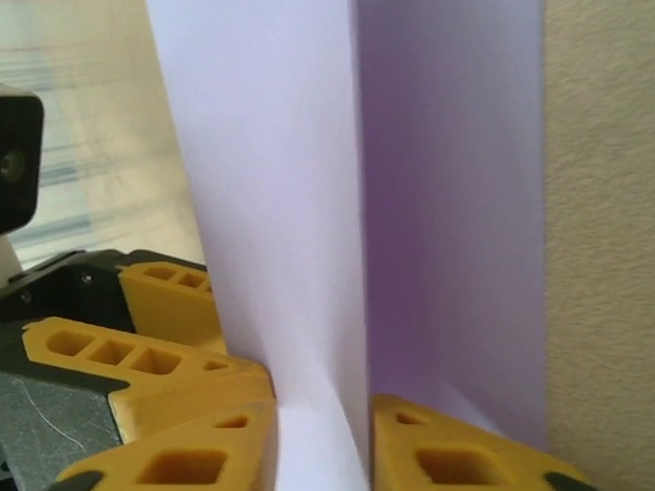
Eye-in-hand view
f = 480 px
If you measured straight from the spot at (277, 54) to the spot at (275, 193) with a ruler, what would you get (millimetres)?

roughly 24 millimetres

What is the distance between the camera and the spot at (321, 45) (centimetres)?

roughly 7.0 centimetres

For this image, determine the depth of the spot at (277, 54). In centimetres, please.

roughly 7.5 centimetres

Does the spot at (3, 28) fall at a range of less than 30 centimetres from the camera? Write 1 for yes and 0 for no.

0

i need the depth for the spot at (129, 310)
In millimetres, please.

roughly 166 millimetres

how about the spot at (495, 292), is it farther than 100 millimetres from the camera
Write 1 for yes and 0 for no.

0

